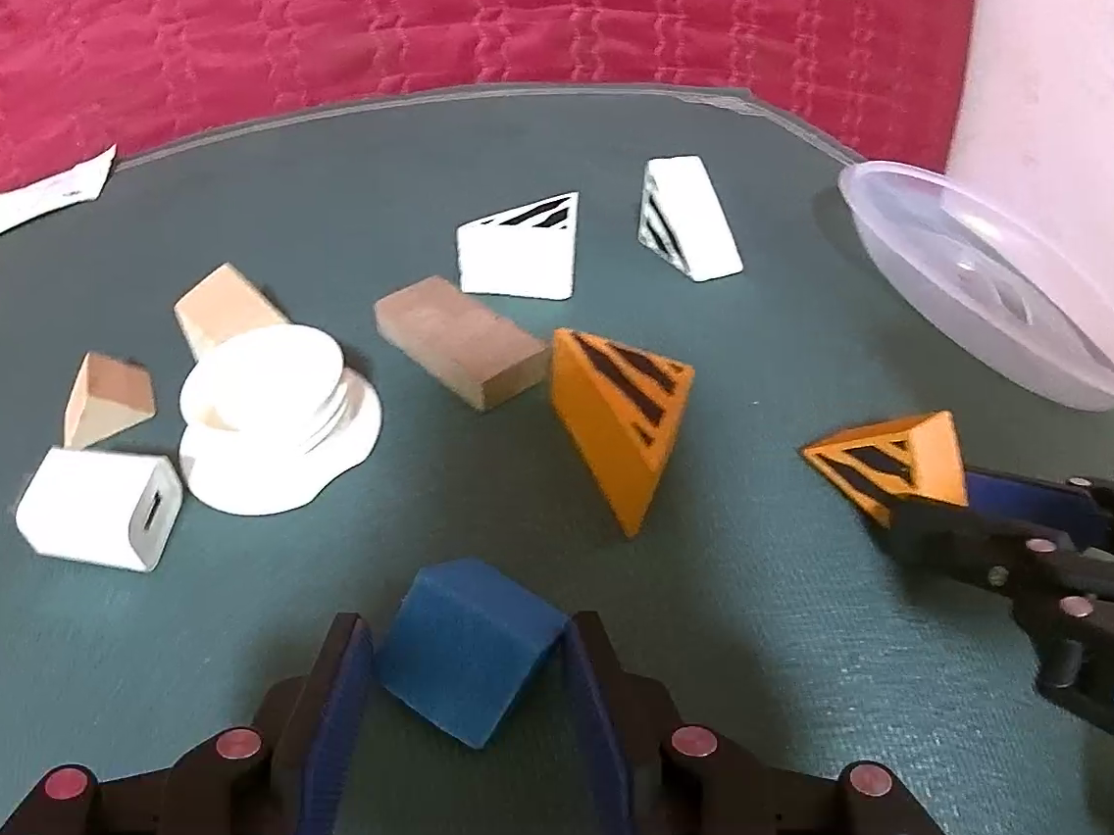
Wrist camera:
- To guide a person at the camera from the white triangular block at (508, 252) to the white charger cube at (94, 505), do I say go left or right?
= left
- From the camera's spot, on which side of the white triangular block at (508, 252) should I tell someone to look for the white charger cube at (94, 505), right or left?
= left
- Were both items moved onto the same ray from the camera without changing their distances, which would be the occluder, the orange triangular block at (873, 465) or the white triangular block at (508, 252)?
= the orange triangular block
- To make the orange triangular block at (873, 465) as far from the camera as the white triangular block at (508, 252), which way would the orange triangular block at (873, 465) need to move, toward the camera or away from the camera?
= away from the camera
